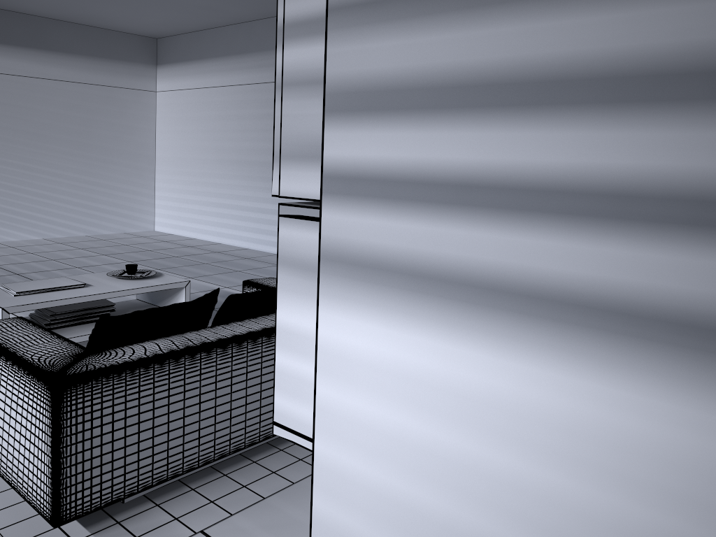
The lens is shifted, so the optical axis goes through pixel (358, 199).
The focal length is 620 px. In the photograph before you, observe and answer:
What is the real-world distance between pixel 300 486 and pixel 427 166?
6.92 feet

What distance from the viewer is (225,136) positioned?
8.66 m

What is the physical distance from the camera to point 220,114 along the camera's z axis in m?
8.71

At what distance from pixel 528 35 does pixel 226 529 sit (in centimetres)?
208

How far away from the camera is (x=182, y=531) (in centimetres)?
207

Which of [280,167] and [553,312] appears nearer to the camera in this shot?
[553,312]

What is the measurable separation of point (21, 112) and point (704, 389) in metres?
9.28

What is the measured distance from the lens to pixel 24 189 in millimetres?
8400

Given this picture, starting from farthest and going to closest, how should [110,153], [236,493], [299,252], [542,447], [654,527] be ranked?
[110,153]
[236,493]
[299,252]
[542,447]
[654,527]

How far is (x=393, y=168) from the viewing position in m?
0.67

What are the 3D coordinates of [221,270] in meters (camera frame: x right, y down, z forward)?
(-1.50, 0.77, 6.76)

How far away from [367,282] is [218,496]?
6.43 feet

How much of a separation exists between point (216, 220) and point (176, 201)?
105 centimetres

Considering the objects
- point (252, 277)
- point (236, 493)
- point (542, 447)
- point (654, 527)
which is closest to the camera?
point (654, 527)

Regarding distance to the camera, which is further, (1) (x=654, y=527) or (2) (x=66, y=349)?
(2) (x=66, y=349)

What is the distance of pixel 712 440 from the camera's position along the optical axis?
47 cm

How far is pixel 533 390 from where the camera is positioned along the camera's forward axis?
567mm

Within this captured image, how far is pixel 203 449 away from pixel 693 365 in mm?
2218

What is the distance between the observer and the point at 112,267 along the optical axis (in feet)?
22.0

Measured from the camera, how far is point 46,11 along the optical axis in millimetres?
8086

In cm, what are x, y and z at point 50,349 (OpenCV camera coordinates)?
(-110, 53, 220)

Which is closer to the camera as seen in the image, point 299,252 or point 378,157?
point 378,157

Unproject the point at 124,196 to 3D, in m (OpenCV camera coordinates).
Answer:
(-3.61, -0.05, 9.50)
